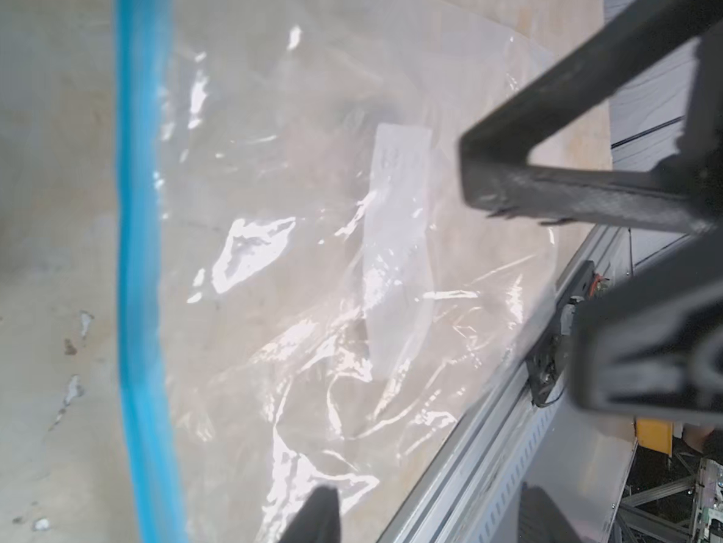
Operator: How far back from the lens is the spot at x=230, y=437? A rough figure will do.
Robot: 20cm
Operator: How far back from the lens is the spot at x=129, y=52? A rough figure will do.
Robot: 16cm
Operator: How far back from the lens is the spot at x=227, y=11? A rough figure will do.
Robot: 18cm
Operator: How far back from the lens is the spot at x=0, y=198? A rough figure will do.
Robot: 14cm
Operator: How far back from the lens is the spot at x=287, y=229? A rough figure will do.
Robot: 21cm
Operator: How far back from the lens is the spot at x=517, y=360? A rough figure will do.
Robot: 40cm
